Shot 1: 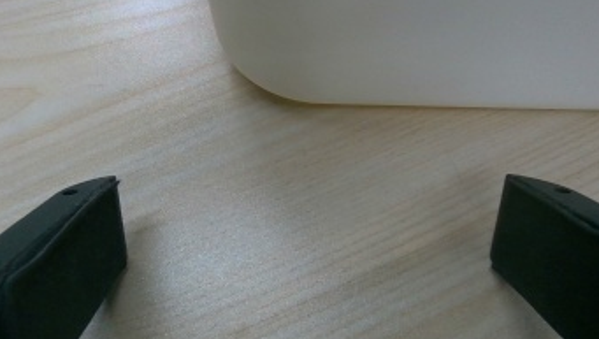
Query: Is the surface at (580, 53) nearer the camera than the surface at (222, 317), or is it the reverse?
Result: surface at (222, 317)
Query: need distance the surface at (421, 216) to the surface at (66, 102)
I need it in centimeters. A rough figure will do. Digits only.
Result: 14
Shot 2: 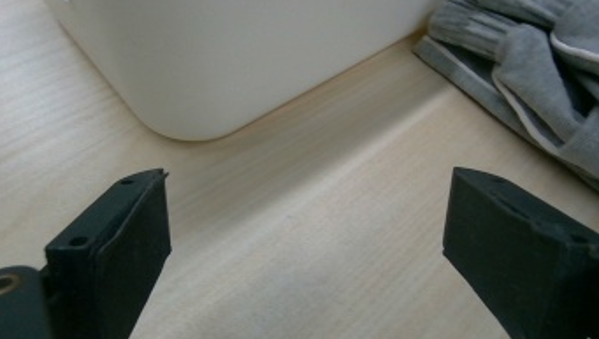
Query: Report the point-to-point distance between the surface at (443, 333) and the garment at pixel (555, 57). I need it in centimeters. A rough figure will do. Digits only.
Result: 14
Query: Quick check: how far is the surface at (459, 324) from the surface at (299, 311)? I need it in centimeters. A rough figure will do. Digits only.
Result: 6
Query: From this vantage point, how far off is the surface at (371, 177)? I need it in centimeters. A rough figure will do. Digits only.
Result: 17
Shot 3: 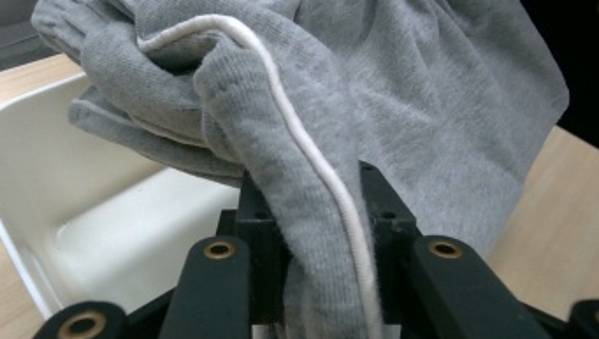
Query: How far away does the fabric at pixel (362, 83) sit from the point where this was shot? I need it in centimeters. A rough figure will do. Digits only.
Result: 15
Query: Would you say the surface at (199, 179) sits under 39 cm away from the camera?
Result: Yep
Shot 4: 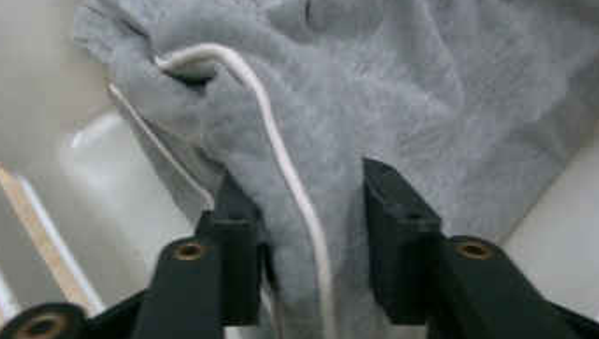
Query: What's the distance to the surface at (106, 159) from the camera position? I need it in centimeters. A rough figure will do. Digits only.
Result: 19
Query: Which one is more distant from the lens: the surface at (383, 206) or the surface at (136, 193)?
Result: surface at (136, 193)
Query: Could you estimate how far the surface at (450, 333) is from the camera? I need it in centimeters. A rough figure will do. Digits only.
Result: 7
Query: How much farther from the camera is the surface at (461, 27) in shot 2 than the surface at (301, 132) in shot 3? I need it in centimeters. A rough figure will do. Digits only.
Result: 12
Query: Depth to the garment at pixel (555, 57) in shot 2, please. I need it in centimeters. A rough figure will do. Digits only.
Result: 19
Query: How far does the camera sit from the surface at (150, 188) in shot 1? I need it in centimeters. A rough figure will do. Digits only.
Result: 13
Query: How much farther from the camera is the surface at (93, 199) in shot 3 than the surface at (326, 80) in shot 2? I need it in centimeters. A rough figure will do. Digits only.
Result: 6
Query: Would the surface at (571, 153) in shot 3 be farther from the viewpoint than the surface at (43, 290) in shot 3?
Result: Yep
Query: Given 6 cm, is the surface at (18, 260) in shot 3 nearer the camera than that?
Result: Nope
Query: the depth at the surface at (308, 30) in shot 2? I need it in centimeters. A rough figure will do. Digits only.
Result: 15
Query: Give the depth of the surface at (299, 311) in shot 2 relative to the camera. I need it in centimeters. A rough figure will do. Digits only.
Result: 14
